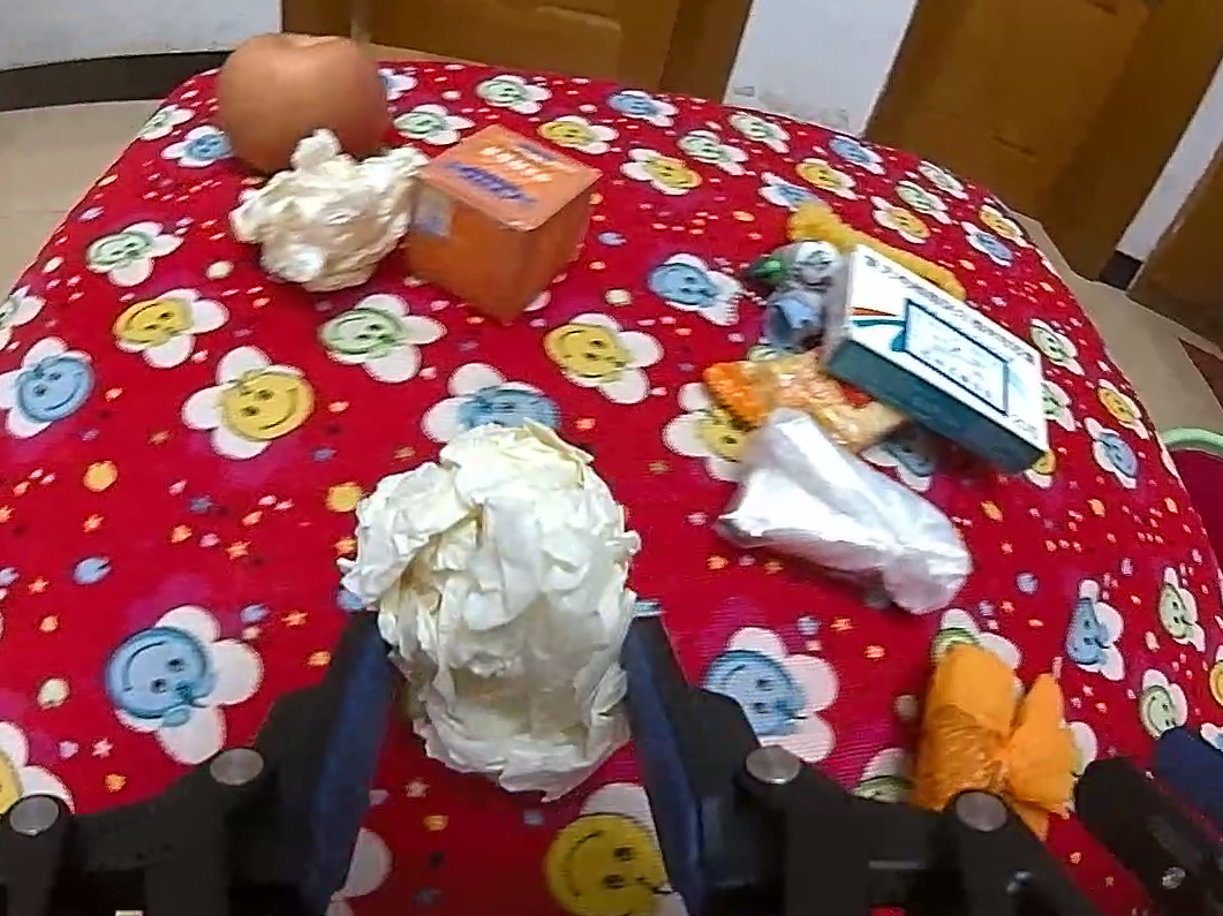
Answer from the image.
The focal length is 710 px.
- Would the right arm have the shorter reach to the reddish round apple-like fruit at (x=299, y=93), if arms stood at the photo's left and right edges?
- no
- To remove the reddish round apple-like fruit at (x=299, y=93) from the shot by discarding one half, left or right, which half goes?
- left
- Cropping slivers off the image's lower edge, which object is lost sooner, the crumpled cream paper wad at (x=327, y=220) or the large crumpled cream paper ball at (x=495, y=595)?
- the large crumpled cream paper ball
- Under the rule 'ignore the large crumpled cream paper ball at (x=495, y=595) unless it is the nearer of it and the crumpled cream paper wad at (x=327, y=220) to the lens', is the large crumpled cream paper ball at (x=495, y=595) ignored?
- no
